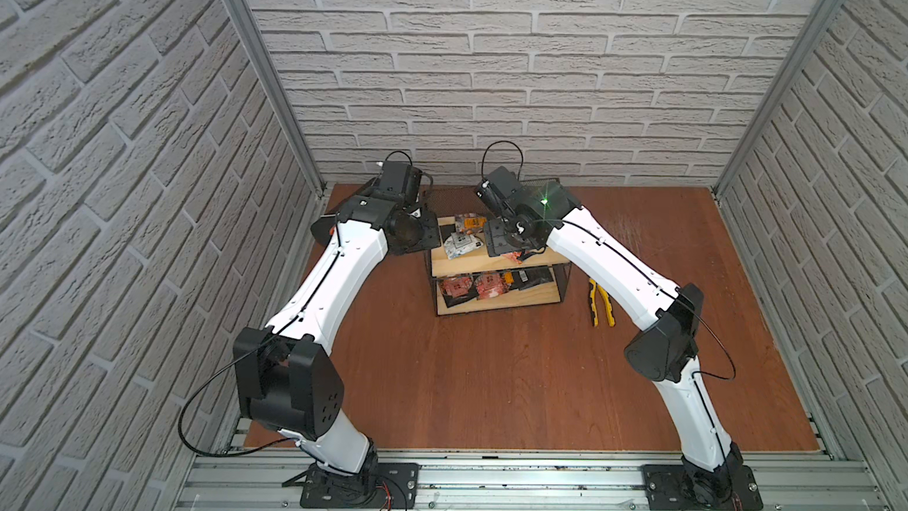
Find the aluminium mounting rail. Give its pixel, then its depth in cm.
(475, 493), 75.6 cm
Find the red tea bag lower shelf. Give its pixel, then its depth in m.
(454, 287), 0.993 m
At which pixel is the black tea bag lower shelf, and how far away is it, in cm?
(524, 277), 100.9 cm
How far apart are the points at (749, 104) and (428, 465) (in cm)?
110.0
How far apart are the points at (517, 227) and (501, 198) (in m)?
0.072
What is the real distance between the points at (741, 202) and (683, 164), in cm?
19.0
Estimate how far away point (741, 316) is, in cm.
97.9
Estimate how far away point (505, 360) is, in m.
0.909
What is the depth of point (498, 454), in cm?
81.2
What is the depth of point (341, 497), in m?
0.691
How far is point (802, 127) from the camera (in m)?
0.939
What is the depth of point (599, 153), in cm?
118.0
